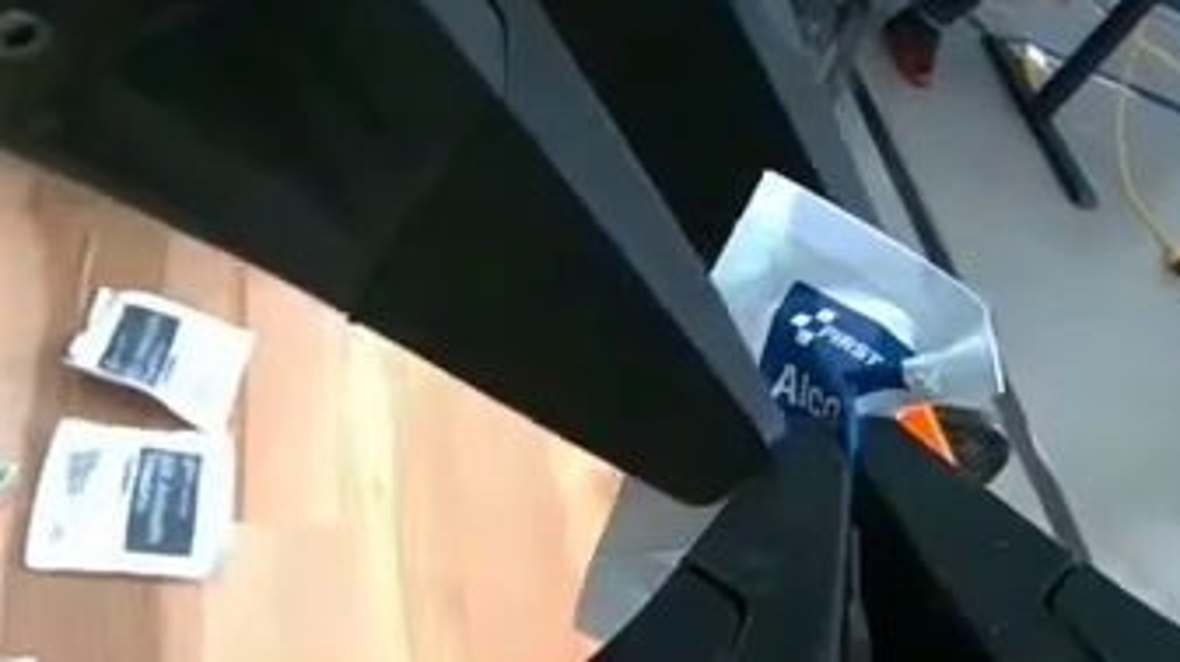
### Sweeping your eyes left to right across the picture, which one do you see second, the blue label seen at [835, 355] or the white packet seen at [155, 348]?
The blue label.

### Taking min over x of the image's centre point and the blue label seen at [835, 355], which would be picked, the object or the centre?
The centre.

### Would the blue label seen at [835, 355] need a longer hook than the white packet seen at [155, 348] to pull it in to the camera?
No.

